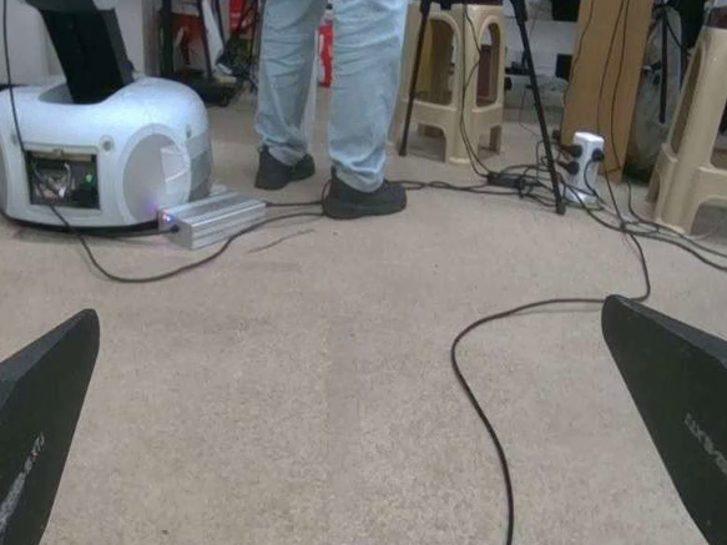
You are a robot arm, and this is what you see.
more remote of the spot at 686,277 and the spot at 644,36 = spot at 644,36
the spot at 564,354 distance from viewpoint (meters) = 1.15
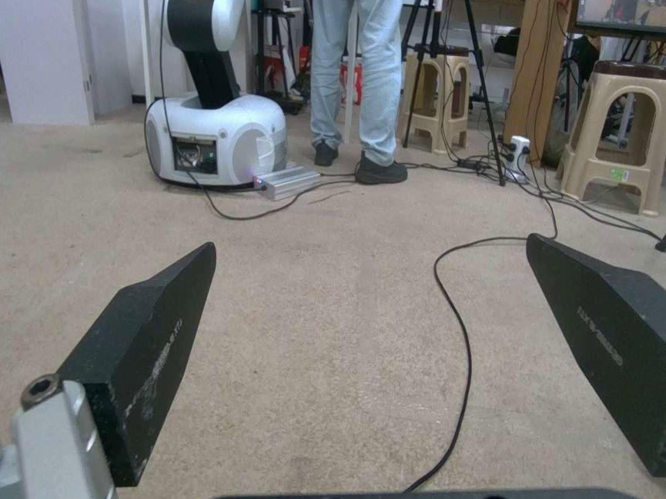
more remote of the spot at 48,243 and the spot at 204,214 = spot at 204,214
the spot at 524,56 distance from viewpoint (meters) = 2.20
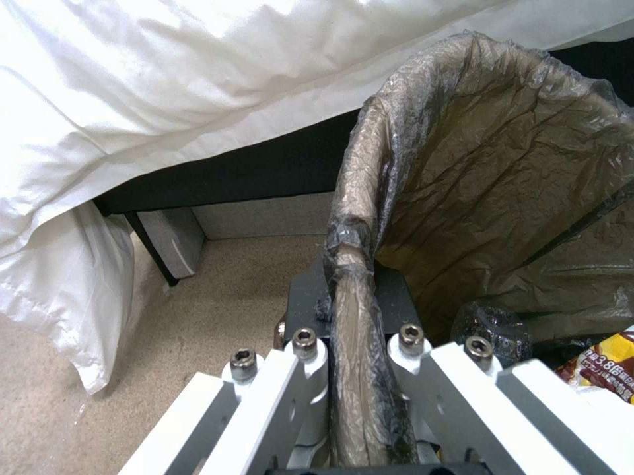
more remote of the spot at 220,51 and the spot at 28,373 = spot at 28,373
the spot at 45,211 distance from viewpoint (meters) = 0.47
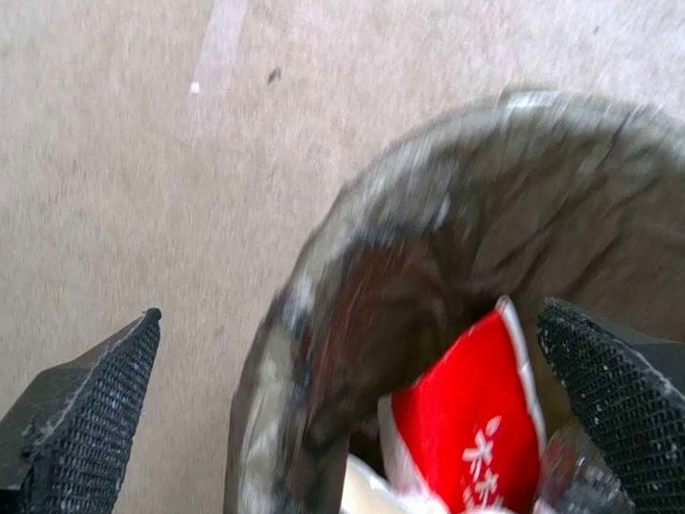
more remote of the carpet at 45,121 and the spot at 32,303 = carpet at 45,121
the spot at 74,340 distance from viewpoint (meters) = 0.44
